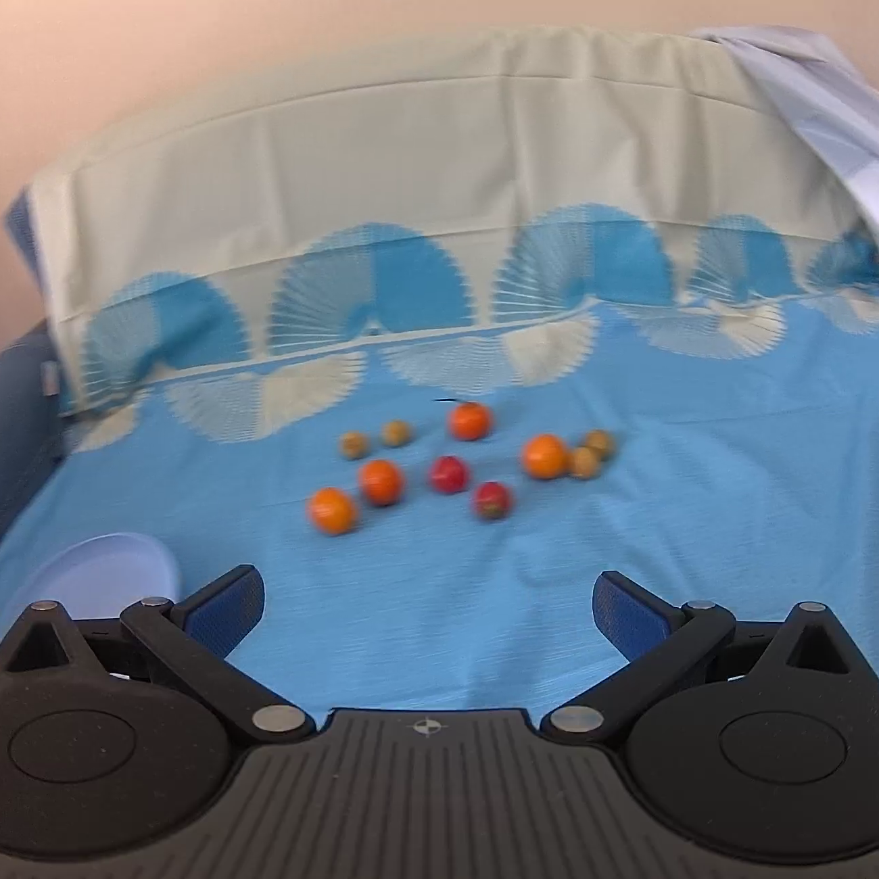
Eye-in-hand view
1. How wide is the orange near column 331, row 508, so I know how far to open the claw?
4.1 cm
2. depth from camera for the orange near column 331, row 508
38.7 cm
